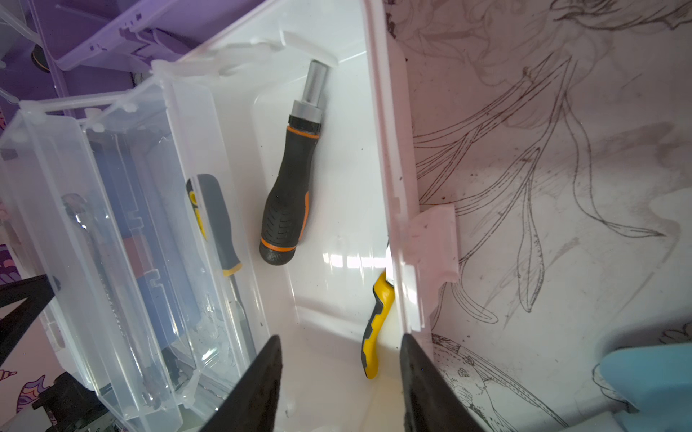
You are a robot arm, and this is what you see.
the screwdriver at <287, 206> less than 200 mm from the end effector fingertips
Yes or no?

yes

Gripper needs to go left or right to reach the handle at <383, 290>?

Going by the photo, right.

How far must the end effector move forward until its tips are level with the handle at <383, 290>? I need it in millimetres.

Still 73 mm.

